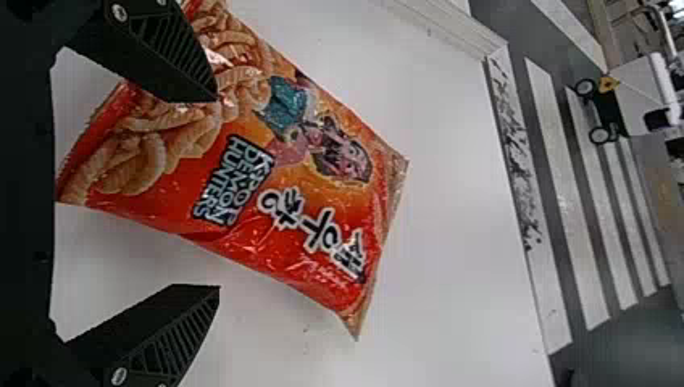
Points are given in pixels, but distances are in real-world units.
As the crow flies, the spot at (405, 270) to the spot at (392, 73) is 22 centimeters.
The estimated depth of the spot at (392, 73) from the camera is 41 centimeters.
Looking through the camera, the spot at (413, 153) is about 40 centimeters away.
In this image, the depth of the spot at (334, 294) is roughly 23 centimeters.
